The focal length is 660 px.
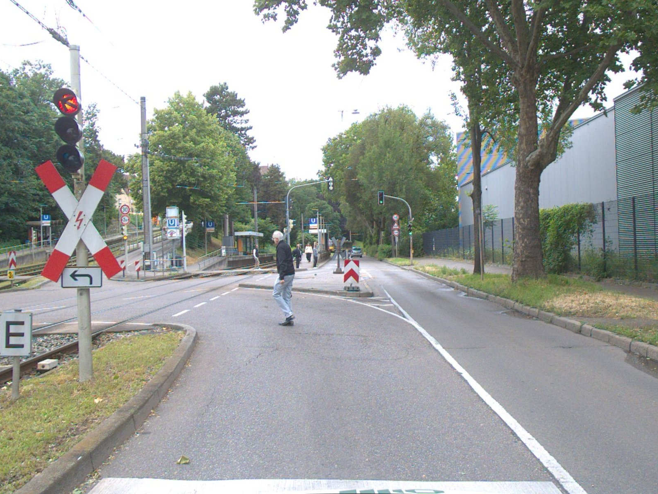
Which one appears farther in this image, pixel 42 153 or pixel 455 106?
pixel 42 153

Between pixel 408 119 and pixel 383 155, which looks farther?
pixel 408 119

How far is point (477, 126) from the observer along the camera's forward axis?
27674 mm

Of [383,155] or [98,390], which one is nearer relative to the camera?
[98,390]

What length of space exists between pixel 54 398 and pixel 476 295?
17.9 meters

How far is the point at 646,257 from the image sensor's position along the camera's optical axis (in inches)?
890

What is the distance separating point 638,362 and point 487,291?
1190 cm

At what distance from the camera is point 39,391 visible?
22.6 feet

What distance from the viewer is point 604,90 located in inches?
726

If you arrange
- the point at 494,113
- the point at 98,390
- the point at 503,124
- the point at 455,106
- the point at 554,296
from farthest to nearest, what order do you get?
the point at 455,106, the point at 503,124, the point at 494,113, the point at 554,296, the point at 98,390

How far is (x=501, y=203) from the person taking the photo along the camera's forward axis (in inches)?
2045

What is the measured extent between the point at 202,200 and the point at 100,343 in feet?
153

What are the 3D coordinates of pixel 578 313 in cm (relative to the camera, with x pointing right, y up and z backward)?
(525, -134, -1378)

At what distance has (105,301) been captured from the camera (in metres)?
22.2

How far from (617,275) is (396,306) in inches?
363

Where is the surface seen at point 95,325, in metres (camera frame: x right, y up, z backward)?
(-4.83, -1.53, -13.96)

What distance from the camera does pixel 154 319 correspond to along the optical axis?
578 inches

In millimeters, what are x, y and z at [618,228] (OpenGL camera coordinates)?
(9670, 592, -21807)

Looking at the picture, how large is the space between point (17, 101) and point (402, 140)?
4138 cm

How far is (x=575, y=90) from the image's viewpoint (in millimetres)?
16695

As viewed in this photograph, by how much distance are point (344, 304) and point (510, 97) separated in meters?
10.5

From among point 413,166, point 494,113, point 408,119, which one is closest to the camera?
point 494,113

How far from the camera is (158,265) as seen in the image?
47.3 metres
